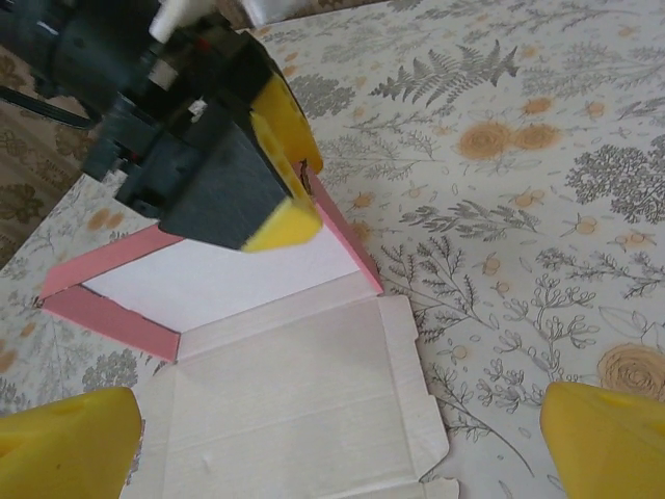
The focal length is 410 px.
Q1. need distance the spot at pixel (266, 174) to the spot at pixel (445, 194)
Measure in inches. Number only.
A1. 8.7

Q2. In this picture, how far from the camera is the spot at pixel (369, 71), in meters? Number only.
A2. 0.493

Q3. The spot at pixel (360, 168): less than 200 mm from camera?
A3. no

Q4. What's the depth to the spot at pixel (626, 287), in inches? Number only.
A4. 9.8

